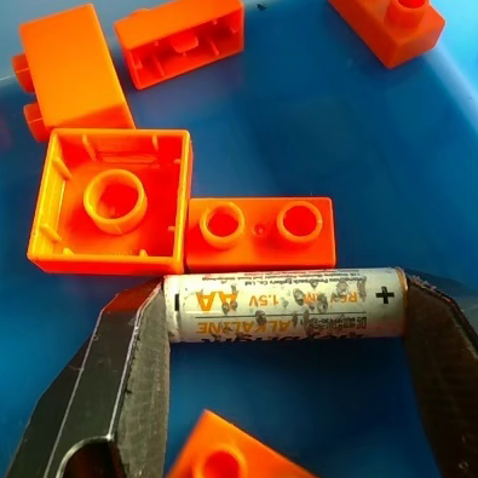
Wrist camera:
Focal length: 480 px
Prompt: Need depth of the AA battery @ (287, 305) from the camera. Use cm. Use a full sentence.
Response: The distance between the lens and the AA battery @ (287, 305) is 9cm.

